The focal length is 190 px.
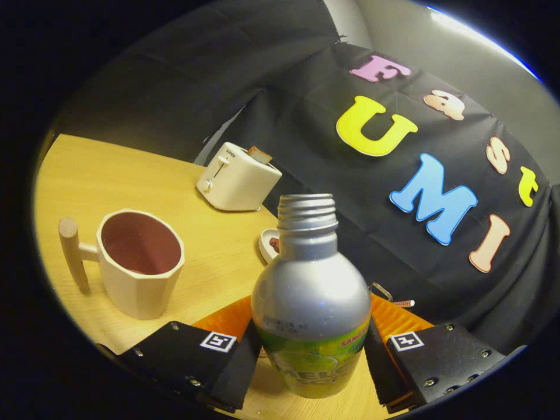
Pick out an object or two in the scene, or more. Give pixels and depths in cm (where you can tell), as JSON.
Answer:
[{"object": "bottle", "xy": [311, 303], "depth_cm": 7.2}, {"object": "small dish", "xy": [265, 246], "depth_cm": 37.4}, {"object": "wooden table", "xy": [124, 175]}, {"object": "orange coaster", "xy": [398, 318], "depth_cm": 7.7}, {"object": "cup", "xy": [139, 262]}, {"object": "white toaster", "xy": [238, 178], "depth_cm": 41.5}]

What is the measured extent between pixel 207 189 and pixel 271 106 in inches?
27.67

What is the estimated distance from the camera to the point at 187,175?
1.654 ft

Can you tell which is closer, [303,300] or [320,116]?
[303,300]

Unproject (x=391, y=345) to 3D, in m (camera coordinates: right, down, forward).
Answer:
(0.046, 0.069, 0.052)

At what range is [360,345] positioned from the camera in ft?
0.245

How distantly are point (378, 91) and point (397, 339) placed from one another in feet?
3.306

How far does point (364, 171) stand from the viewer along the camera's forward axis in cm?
66.7

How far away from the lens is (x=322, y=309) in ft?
0.231

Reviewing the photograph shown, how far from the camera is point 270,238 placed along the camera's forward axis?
1.410 feet

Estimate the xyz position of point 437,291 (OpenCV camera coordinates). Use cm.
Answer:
(62.8, 38.2, 51.0)

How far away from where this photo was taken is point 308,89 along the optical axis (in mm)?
777

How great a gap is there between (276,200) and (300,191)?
11.1 centimetres

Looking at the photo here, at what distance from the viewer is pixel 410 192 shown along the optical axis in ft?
1.945

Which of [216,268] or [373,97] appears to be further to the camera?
[373,97]

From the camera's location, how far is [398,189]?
613mm

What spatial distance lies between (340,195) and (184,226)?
0.565m

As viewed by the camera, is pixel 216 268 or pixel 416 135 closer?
pixel 216 268
